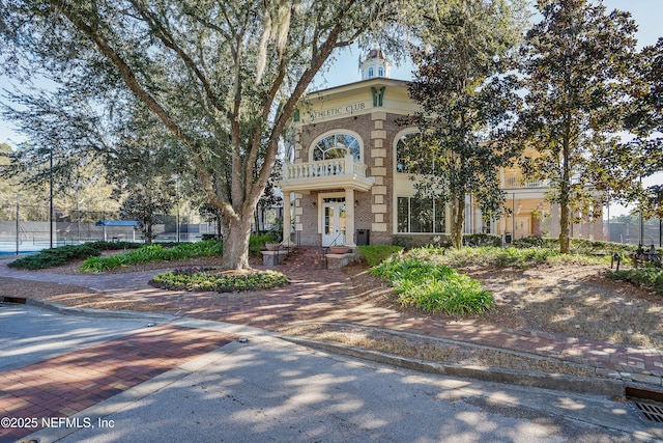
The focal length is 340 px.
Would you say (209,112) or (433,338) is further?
(209,112)

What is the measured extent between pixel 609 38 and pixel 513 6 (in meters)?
3.01

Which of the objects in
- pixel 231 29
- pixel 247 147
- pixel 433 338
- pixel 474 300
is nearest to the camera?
pixel 433 338

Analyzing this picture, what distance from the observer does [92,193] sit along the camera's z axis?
39.8 meters

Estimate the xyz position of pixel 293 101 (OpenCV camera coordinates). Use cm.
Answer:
(-106, -336, 950)

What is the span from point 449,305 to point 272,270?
279 inches

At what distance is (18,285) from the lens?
9.45 metres

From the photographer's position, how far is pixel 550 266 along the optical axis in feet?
34.0

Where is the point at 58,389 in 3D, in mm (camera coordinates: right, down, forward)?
(-2774, 1706, 3455)

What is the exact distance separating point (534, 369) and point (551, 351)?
856 millimetres

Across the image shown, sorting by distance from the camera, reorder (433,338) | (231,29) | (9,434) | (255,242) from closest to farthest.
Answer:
(9,434)
(433,338)
(231,29)
(255,242)

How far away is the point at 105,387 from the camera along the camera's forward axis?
3.53m

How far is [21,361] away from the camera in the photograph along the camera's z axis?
13.9 feet

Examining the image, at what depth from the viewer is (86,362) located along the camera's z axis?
416 centimetres

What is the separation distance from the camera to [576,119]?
1147 centimetres

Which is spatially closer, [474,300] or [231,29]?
[474,300]

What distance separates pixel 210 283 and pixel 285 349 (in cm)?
461

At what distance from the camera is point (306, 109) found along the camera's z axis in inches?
496

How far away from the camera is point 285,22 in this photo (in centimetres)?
797

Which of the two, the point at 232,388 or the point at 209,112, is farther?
the point at 209,112

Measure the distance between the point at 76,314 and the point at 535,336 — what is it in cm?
830

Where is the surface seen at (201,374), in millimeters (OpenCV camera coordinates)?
(-1502, 1759, 3928)

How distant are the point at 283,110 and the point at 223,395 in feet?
27.3
